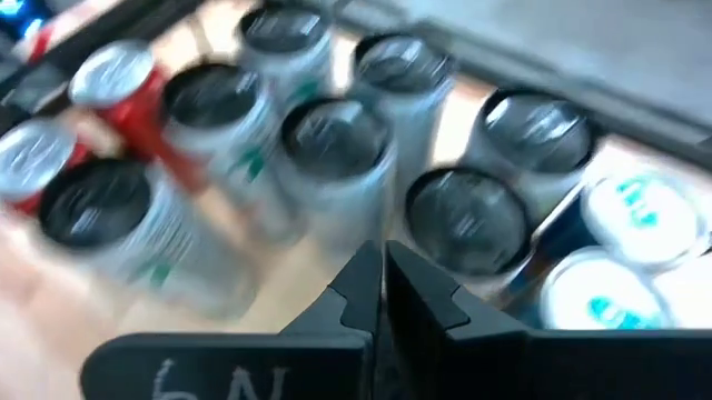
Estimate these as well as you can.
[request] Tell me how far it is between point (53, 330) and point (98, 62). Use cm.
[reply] 26 cm.
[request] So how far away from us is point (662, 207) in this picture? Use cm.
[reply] 16 cm.
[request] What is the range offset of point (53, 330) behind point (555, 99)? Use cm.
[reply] 17 cm.
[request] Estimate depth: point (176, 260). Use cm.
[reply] 18 cm.
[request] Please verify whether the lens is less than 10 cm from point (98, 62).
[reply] Nope.
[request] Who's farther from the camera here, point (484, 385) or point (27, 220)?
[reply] Point (27, 220).
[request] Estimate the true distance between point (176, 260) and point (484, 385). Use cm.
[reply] 17 cm.
